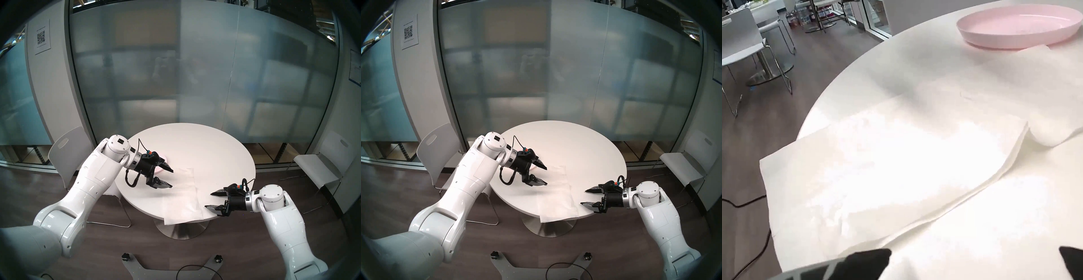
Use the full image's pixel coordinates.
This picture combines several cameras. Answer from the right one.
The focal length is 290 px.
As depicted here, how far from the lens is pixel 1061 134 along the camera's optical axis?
187mm

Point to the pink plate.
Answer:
(1022, 26)

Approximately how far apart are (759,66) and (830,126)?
4.343m

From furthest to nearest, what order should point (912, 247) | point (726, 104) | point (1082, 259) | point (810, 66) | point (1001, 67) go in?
point (810, 66)
point (726, 104)
point (1001, 67)
point (912, 247)
point (1082, 259)

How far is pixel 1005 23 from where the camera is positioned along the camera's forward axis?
45.5 centimetres

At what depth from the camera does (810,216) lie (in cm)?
18.9

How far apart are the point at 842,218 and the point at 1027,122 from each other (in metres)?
0.151

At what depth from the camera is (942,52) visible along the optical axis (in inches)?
15.63

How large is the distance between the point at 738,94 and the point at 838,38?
5.455ft

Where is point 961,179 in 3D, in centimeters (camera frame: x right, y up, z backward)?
(3.6, -2.4, -18.0)

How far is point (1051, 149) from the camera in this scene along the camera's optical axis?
0.179 meters

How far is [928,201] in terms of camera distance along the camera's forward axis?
0.561 ft

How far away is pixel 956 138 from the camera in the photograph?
0.218 m

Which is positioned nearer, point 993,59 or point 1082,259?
point 1082,259

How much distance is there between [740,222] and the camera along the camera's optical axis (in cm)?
150.0

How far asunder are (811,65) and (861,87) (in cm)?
347.7

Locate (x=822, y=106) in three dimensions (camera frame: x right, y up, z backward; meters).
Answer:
(-0.088, 0.036, -0.334)

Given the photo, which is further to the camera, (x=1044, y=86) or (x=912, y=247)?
(x=1044, y=86)
